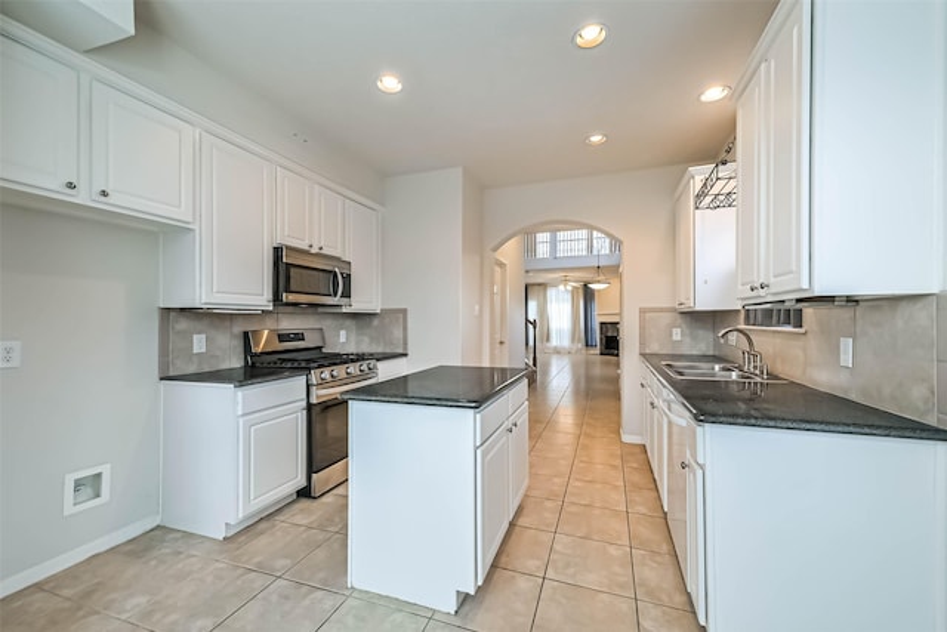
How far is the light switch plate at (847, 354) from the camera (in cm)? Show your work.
Edge pixels: (846, 337), (846, 367)
True span: about 13.3 cm
Span in the image = 367 - 337 = 30 px
Focal length: about 390 px
Distance = focal length * true span / span in the image = 390 * 13.3 / 30 = 172.9 cm
